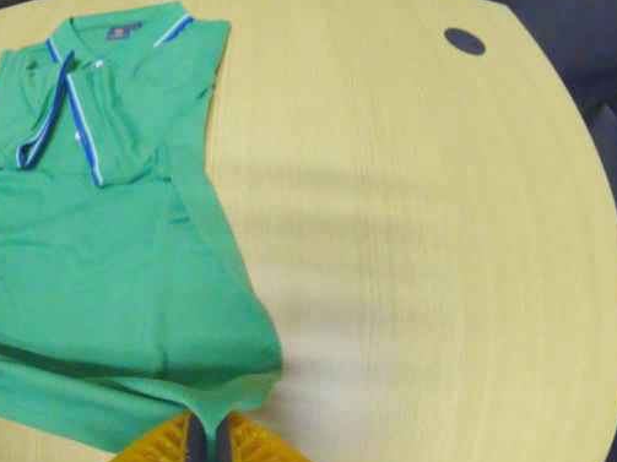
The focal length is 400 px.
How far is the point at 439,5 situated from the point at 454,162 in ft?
1.019

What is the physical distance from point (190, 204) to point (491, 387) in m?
0.288

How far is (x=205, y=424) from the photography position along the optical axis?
124 mm

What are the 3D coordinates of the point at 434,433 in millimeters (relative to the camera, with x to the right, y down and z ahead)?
(105, 164, 250)

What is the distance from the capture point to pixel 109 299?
25.3 cm

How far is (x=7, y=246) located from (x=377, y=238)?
0.297 meters

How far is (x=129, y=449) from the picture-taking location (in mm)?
98

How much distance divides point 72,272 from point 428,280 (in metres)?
0.270

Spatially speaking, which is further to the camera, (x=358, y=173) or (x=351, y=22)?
(x=351, y=22)

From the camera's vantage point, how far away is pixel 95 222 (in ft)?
0.901

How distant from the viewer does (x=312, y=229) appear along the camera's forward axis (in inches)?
11.73

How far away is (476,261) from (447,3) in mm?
425

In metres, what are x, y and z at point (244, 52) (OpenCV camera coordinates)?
(-0.055, -0.210, 0.367)

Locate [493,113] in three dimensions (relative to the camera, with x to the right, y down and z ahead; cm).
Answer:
(20.4, -13.8, 37.0)

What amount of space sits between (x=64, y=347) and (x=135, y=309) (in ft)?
0.213

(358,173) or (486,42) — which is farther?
(486,42)

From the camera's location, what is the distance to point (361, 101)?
354 mm

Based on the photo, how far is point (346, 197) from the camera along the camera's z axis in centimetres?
31.1

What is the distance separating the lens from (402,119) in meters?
0.350

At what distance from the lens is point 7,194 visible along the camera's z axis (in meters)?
0.273

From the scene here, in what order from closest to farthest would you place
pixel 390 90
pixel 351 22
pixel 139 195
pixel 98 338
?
pixel 98 338 < pixel 139 195 < pixel 390 90 < pixel 351 22

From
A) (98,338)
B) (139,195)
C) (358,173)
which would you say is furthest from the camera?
(358,173)
